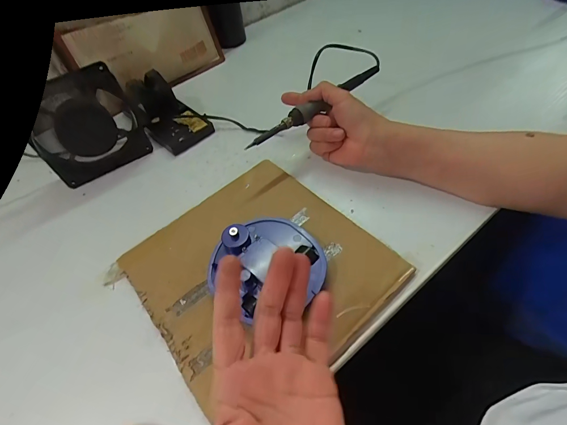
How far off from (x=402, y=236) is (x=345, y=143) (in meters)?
0.12

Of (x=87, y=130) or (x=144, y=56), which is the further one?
(x=144, y=56)

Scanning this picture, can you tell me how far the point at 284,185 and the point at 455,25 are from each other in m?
0.33

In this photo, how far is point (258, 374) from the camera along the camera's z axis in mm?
195

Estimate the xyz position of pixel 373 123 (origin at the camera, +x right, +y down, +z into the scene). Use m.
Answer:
(0.098, -0.097, 0.351)

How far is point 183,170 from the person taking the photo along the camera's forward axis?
427 millimetres

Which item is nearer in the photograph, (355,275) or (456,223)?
(355,275)

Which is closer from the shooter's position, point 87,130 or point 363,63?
point 87,130

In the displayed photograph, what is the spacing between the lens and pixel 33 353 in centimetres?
30.6

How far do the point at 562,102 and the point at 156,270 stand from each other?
2.900 feet

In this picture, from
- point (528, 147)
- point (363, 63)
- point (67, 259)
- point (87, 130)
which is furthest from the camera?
point (363, 63)

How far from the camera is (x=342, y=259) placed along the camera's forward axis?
320mm

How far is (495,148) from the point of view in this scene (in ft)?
1.11

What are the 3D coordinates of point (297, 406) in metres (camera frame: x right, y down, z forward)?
(0.009, 0.114, 0.191)

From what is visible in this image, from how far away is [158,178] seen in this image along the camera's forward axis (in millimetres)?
426

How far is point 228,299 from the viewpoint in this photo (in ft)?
0.68

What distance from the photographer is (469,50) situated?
0.56 metres

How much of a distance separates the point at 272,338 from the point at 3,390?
0.26 meters

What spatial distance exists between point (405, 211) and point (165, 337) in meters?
0.27

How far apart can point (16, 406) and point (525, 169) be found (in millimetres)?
523

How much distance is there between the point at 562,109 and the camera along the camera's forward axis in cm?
72.1

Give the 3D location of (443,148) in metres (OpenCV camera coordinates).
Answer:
(0.172, -0.070, 0.349)

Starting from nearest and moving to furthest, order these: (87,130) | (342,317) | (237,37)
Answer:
1. (342,317)
2. (87,130)
3. (237,37)
